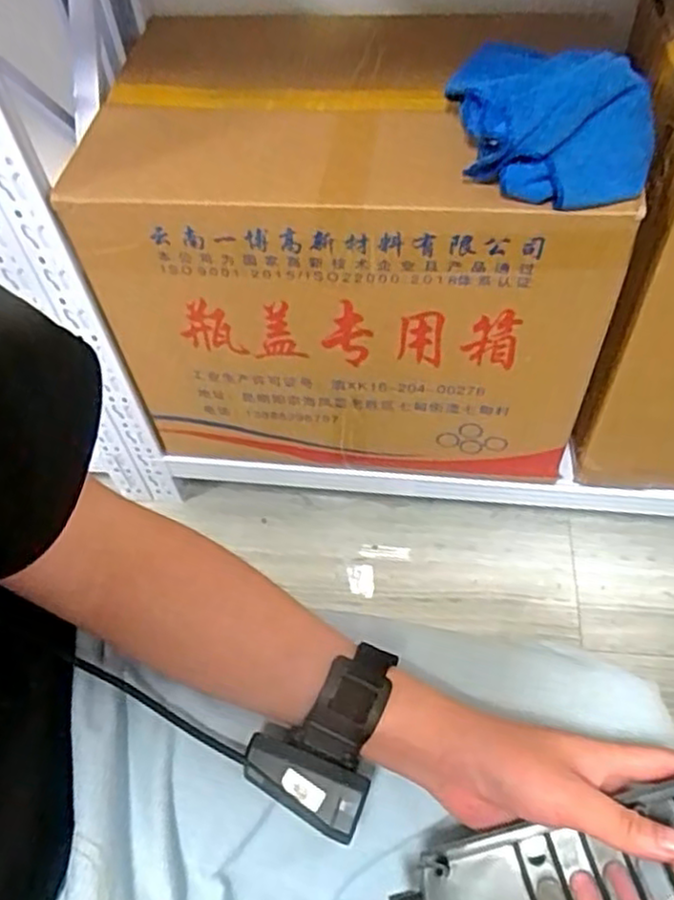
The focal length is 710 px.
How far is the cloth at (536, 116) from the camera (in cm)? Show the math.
Edges: (444, 95), (651, 95)
True size: about 19.5 cm
Apparent size = 651 - 444 = 207 px
Depth = focal length * true size / apparent size = 710 * 19.5 / 207 = 66.9 cm
